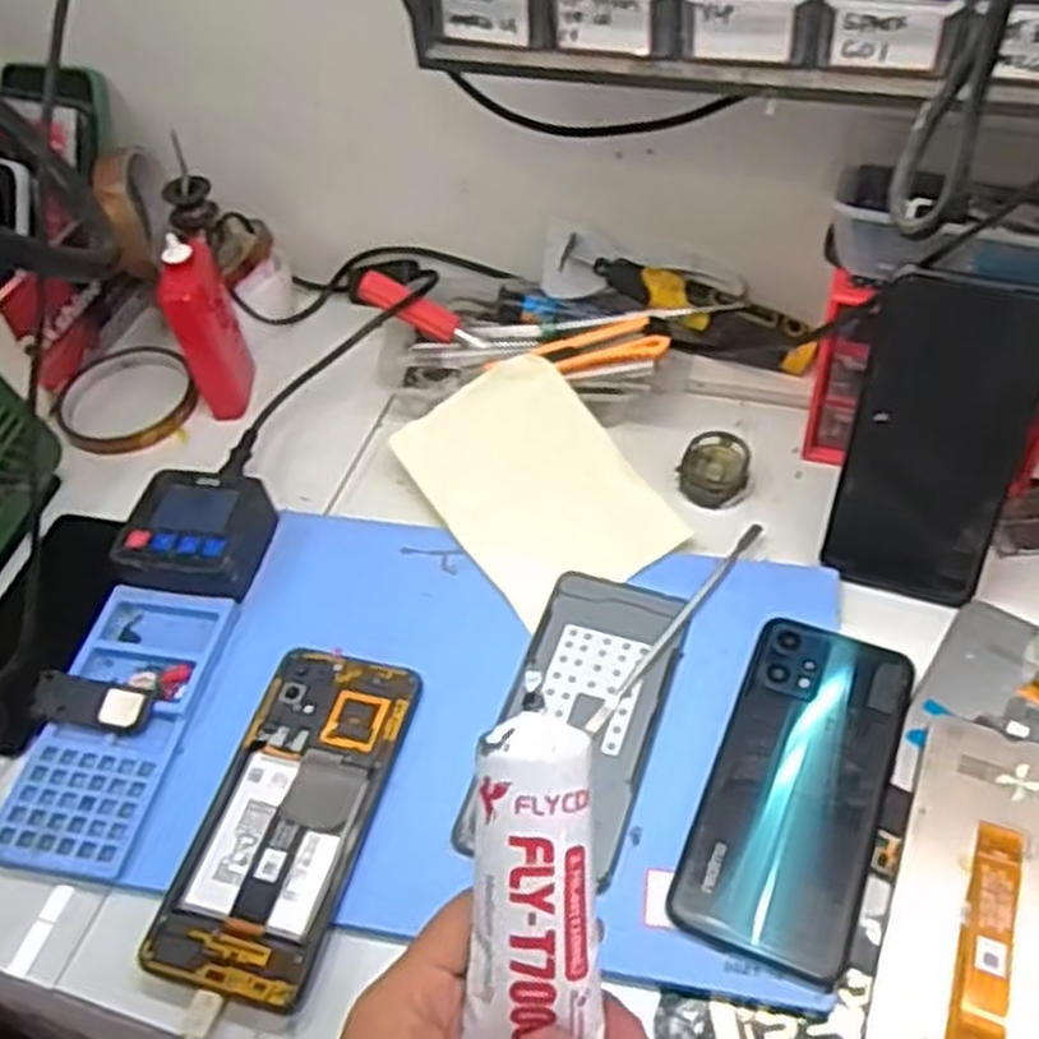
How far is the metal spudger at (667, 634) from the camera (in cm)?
51.8
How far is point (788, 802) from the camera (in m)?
0.452
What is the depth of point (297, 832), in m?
0.463
